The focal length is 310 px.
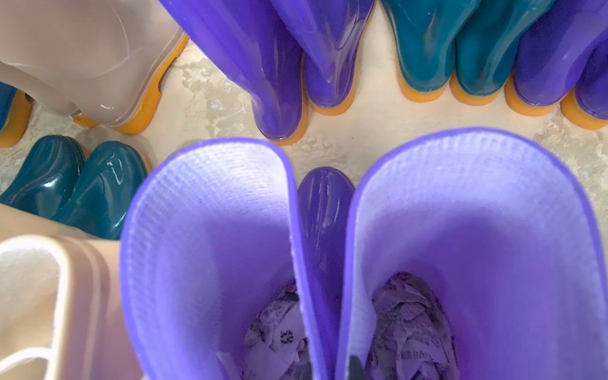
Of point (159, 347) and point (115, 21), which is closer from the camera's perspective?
point (159, 347)

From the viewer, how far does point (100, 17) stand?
36.7cm

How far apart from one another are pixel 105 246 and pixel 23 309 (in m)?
0.033

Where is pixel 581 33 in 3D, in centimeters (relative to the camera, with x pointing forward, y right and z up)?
(23.4, 22.1, 11.5)

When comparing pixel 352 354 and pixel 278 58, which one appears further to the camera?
pixel 278 58

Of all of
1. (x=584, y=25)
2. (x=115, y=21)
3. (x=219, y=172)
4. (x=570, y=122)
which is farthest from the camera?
(x=115, y=21)

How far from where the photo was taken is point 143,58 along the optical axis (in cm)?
43.1

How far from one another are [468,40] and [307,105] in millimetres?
190

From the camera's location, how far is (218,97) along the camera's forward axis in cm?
45.0

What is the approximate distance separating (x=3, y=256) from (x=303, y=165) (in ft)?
1.002

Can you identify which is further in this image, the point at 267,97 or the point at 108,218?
the point at 108,218

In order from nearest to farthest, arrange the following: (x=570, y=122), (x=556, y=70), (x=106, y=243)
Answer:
(x=106, y=243), (x=556, y=70), (x=570, y=122)

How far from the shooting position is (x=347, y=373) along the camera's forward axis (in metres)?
0.081

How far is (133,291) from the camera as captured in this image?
8.9 cm

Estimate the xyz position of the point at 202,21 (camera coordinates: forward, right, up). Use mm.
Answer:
(191, -57, 90)

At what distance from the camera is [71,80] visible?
362mm

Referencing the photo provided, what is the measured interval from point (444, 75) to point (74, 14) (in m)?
0.381

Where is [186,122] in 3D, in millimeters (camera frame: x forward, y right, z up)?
(450, -157, 85)

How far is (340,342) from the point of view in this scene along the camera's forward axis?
0.083 m

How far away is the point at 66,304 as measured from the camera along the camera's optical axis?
10.0 centimetres

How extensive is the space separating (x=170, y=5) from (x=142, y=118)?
30.3 cm

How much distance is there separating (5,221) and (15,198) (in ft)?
0.846

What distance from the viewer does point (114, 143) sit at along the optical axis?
0.415m
